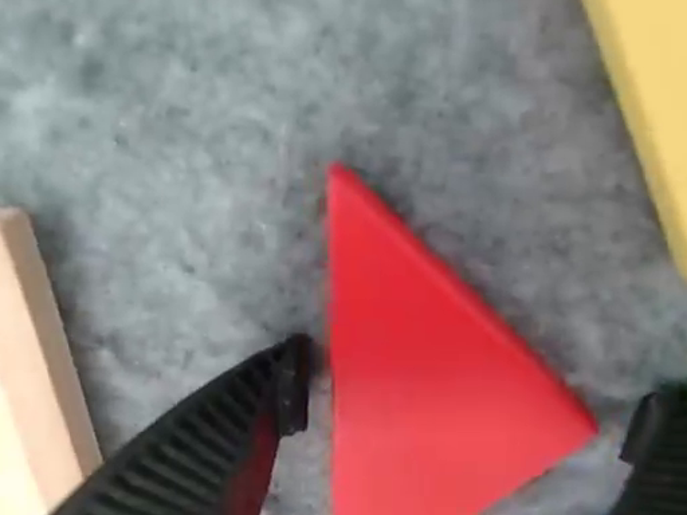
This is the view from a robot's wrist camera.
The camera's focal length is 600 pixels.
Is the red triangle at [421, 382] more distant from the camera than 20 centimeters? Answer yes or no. No.
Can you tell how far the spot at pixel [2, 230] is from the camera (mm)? The spot at pixel [2, 230] sits about 98 millimeters away.
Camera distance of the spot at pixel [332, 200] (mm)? 99 millimeters, roughly.
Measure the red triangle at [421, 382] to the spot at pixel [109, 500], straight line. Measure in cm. Close to 6 centimeters.
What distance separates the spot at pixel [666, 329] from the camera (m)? It's about 0.11 meters away.
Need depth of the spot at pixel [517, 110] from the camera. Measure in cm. Somewhere near 10 centimeters.
